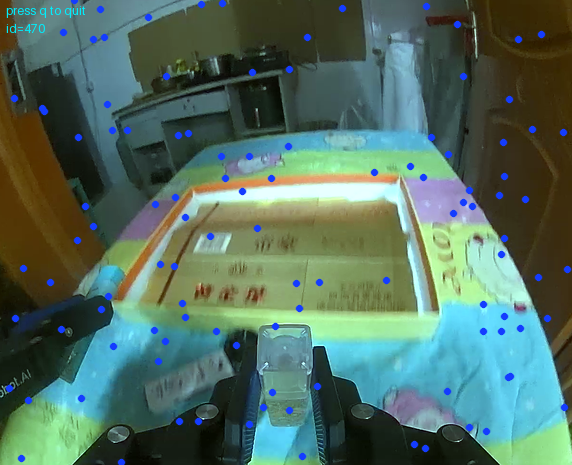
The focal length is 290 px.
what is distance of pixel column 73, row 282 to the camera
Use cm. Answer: 32.7 centimetres
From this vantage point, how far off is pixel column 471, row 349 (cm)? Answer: 18.6 centimetres
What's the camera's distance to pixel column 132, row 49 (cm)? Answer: 185.9 centimetres
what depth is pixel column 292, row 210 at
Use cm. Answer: 37.6 centimetres
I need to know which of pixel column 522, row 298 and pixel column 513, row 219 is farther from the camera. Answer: pixel column 513, row 219
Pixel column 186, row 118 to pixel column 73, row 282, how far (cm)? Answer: 180.8 centimetres
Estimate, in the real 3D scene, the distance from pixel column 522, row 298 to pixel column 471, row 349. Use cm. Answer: 9.2 centimetres
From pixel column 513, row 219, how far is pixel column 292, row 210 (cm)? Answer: 65.8 centimetres
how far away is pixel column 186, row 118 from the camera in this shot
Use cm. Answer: 186.5 centimetres
